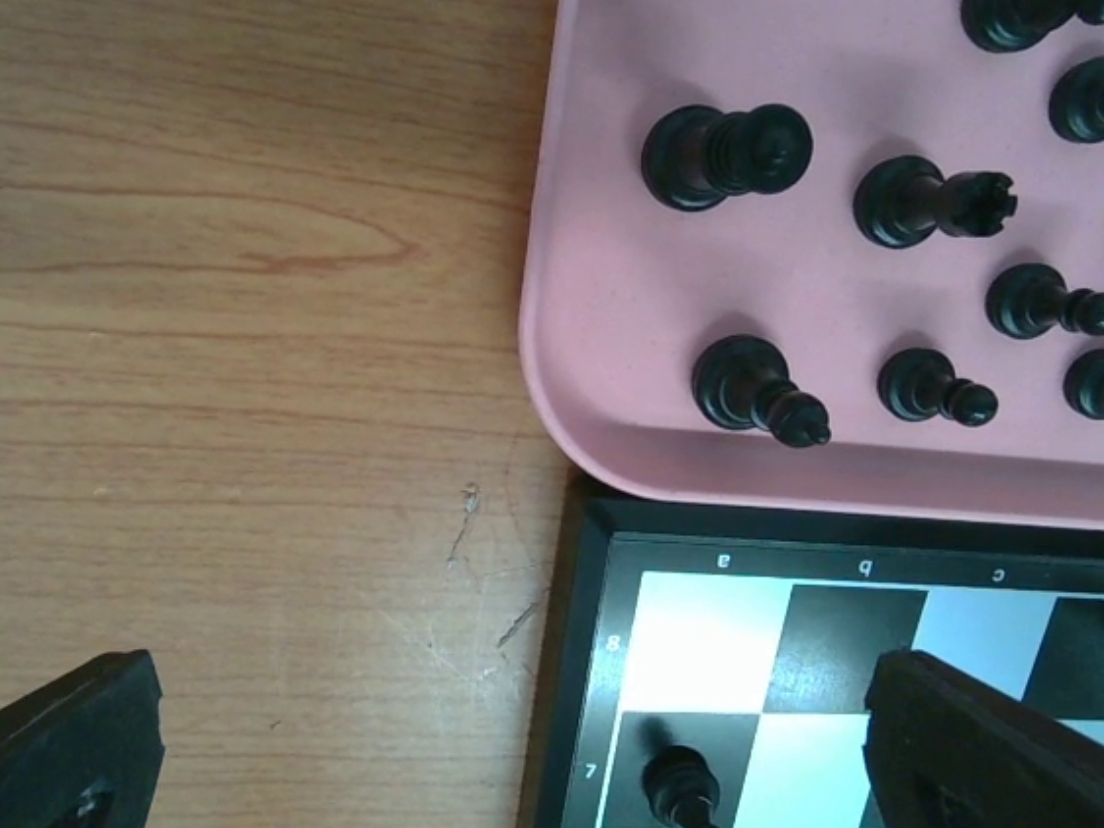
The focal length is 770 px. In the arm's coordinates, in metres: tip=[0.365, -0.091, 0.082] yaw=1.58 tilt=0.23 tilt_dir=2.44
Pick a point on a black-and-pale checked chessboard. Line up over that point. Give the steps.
Black-and-pale checked chessboard: at (726, 634)
Spot straight below the gripper: (465, 503)
Gap right in the image ≈ 0.053 m
Gap up in the image ≈ -0.026 m
Image right, in the arm's axes = (cos(yaw), sin(yaw)) = (cos(1.58), sin(1.58)) = (-0.009, 1.000)
Image up, in the arm's axes = (-sin(yaw), cos(yaw)) = (-1.000, -0.009)
Move = gap right × image right + gap up × image up = 0.053 × (-0.009, 1.000) + (-0.026) × (-1.000, -0.009) = (0.026, 0.053) m
New position = tip + move = (0.365, -0.091) + (0.026, 0.053) = (0.391, -0.038) m
Distance to move = √(0.026² + 0.053²) = 0.059 m
Lined up before the move (within 0.02 m)? 0.059 ≥ 0.02, so no
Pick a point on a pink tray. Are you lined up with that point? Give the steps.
Pink tray: at (850, 36)
Spot straight below the gripper: (465, 503)
Gap right in the image ≈ 0.073 m
Gap up in the image ≈ 0.090 m
Image right, in the arm's axes = (cos(yaw), sin(yaw)) = (cos(1.58), sin(1.58)) = (-0.009, 1.000)
Image up, in the arm's axes = (-sin(yaw), cos(yaw)) = (-1.000, -0.009)
Move = gap right × image right + gap up × image up = 0.073 × (-0.009, 1.000) + 0.090 × (-1.000, -0.009) = (-0.091, 0.072) m
New position = tip + move = (0.365, -0.091) + (-0.091, 0.072) = (0.274, -0.019) m
Distance to move = √((-0.091)² + 0.072²) = 0.116 m
Lined up (within 0.02 m)? 0.116 ≥ 0.02, so no
